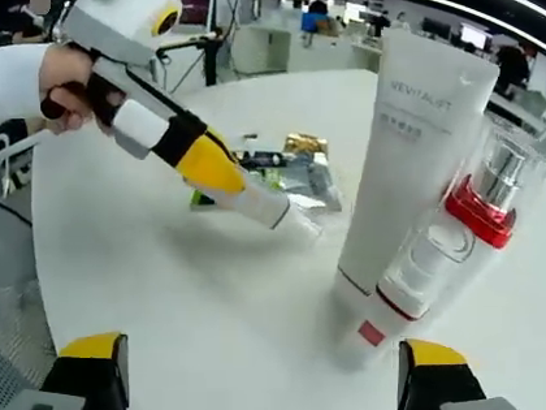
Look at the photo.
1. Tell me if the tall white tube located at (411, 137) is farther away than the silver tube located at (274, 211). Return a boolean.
false
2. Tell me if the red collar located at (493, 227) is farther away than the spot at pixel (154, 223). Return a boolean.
false
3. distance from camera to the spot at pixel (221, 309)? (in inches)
around 7.5 inches
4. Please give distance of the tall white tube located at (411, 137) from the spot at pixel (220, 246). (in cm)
around 18.0 centimetres
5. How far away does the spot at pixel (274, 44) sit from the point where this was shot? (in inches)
around 135.1 inches
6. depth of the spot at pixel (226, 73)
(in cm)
around 352.7 centimetres
